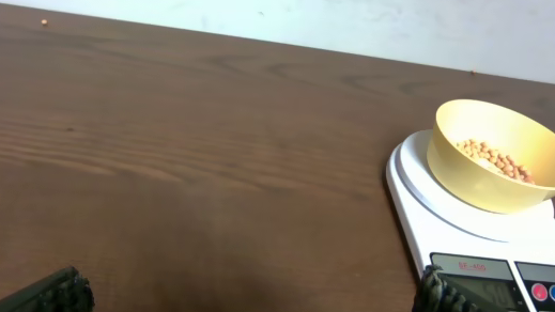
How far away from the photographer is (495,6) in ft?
1.896

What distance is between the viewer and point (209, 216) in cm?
28.6

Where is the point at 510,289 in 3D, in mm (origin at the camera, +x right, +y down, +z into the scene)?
(177, 101, 269)

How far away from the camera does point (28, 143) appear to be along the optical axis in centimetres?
30.8

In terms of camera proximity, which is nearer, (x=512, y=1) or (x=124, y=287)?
(x=124, y=287)

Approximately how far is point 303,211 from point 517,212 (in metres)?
0.178

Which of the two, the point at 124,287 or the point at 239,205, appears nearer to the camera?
the point at 124,287

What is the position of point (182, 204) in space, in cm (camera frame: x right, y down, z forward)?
(-8.1, 4.2, 29.1)

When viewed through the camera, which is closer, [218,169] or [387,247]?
[387,247]

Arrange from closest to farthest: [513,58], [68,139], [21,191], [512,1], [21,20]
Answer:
[21,191]
[68,139]
[21,20]
[512,1]
[513,58]

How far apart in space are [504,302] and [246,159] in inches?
9.53

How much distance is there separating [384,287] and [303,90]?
293 mm

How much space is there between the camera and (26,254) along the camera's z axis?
0.750 ft

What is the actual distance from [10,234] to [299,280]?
0.216 metres

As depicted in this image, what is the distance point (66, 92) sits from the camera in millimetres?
380

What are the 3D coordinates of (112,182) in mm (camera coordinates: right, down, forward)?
(-144, 23, 294)

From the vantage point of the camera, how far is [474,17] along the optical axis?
1.927ft

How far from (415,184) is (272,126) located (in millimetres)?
167

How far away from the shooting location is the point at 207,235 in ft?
0.893

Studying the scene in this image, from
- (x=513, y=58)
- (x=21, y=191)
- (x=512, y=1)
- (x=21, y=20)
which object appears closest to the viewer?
(x=21, y=191)

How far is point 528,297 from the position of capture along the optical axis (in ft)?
0.875

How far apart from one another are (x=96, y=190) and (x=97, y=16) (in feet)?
1.299

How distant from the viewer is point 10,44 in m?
0.435
